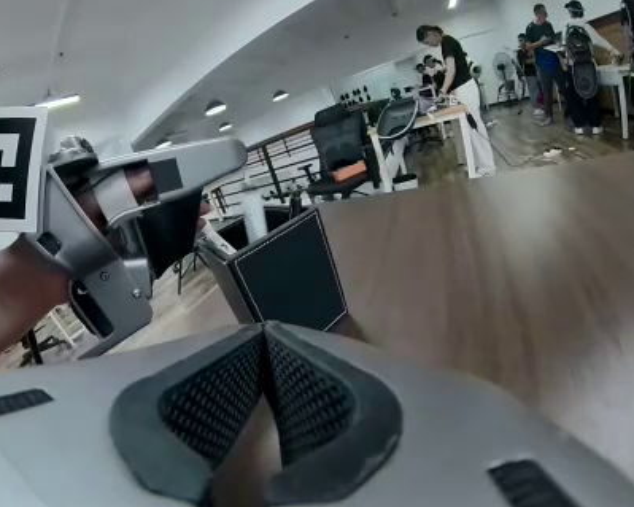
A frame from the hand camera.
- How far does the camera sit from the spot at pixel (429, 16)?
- Roughly 3695 millimetres.
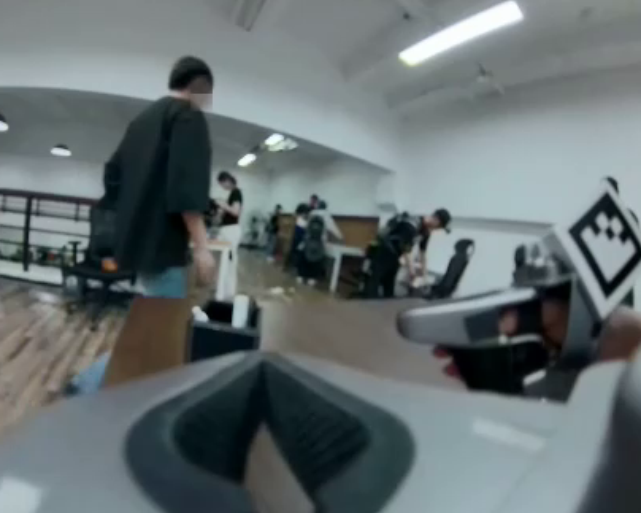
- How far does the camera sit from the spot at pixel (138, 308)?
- Roughly 467 millimetres.
